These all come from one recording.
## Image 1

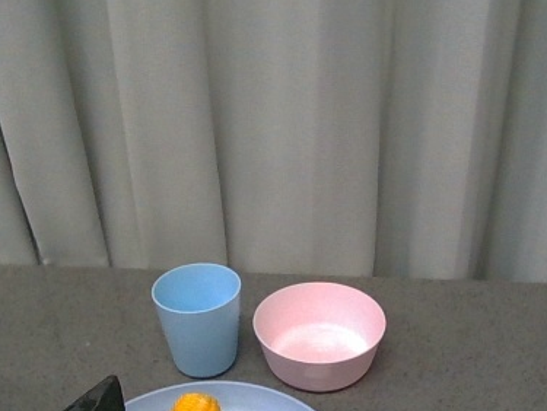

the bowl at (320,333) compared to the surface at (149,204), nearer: The bowl at (320,333)
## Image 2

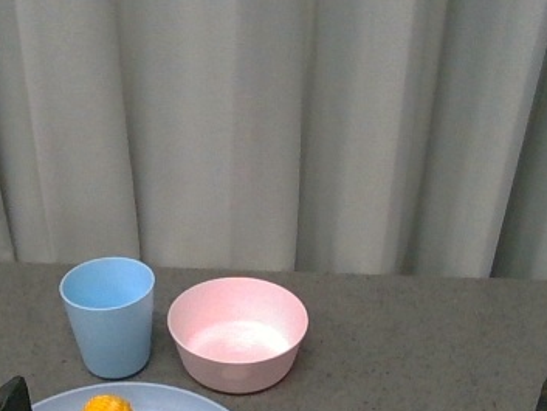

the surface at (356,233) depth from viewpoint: 68 cm
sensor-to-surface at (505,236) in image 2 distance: 71 cm
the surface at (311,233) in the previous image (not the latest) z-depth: 65 cm
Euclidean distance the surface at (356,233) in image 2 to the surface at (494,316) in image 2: 16 cm
